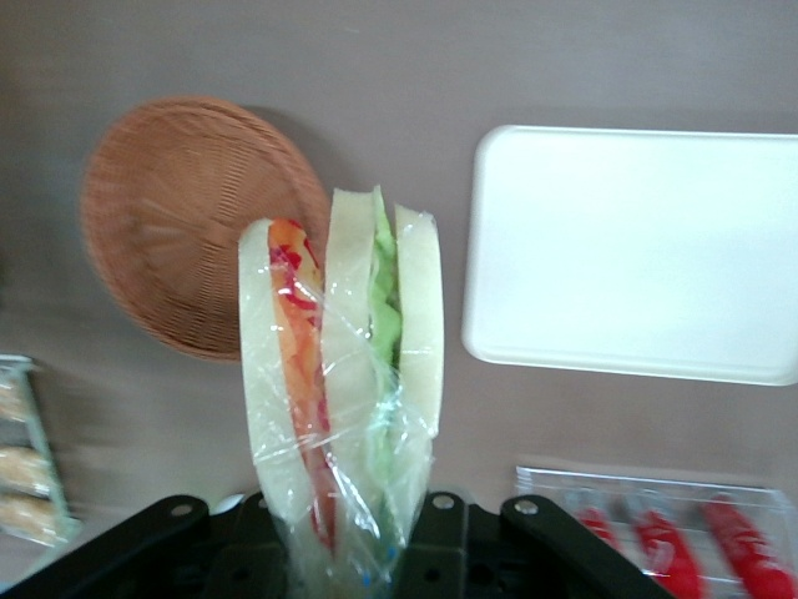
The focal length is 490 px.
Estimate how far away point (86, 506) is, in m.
0.781
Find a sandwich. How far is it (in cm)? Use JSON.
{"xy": [337, 374], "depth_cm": 11.9}
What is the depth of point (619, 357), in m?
0.563
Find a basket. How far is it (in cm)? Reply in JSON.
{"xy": [175, 225], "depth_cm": 56.9}
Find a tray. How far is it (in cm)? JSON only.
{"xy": [636, 250], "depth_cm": 51.8}
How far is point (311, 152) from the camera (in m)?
0.529
